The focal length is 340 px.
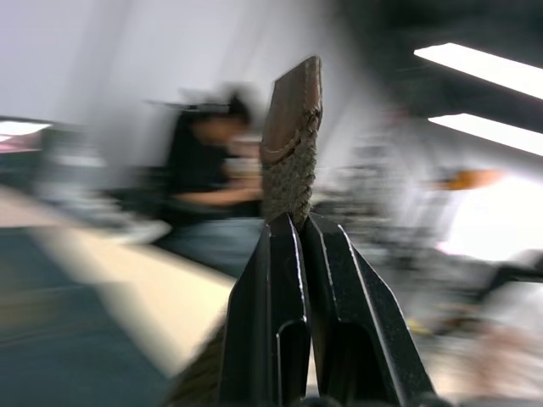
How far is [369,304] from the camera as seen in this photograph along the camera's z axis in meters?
0.063

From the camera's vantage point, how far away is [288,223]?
0.285ft

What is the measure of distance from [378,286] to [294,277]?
18 millimetres

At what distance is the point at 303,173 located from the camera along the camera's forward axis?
0.318 feet

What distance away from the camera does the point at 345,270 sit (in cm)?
6.9

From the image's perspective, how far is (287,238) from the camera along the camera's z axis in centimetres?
7.7

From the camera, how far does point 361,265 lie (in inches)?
2.84

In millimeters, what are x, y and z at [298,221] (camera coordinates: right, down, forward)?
(7, 5, 94)

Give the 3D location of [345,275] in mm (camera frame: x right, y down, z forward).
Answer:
(15, 15, 68)

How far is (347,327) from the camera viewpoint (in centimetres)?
6.0

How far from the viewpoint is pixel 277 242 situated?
0.247 ft

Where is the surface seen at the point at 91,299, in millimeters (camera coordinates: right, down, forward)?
(-217, 116, 398)

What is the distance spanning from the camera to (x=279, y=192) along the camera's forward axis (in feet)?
0.362
